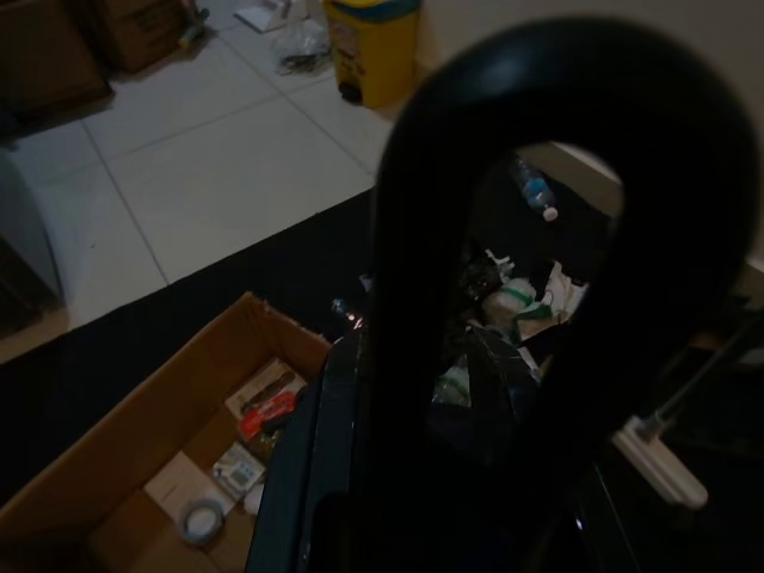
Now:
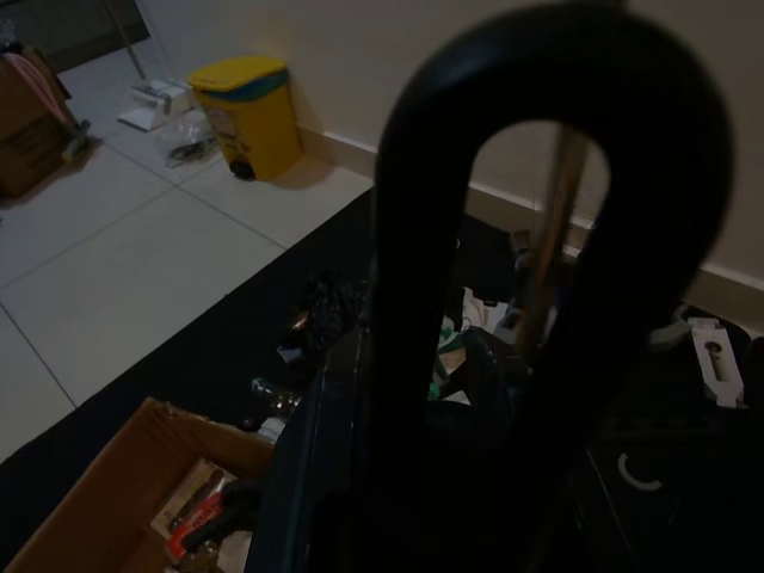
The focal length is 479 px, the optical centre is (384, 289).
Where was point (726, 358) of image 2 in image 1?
out of view
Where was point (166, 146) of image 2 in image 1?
[280, 52]
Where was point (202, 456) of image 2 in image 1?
[277, 356]
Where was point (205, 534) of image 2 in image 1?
[276, 425]
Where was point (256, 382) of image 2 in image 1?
[336, 303]
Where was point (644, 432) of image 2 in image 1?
[704, 444]
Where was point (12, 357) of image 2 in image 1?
[114, 224]
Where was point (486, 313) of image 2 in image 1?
[571, 291]
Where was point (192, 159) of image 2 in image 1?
[302, 70]
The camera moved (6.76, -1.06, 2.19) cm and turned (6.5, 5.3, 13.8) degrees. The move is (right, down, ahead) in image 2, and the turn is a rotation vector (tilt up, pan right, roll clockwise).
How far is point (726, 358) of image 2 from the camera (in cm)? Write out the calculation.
Same point in image 1: out of view, so can't triangulate
Depth ≈ 63.6 cm
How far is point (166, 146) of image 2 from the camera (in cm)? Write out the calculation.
Same point in image 1: (280, 52)
Lens distortion: small
Corrected for the turn = (280, 52) rotated by (-6.5, -5.3, -13.8) degrees = (192, 146)
Parallax in x = 192 - 166 = 26 px
Pixels from centre = 192 - 384 = -192 px
Depth = (focal length × move right - pixels from centre × move ahead) / parallax = (479 × 6.76 - (-192) × 2.19) / 26 = (3238.04 - (-420.48)) / 26 = 3658.52 / 26 = 140.7 cm
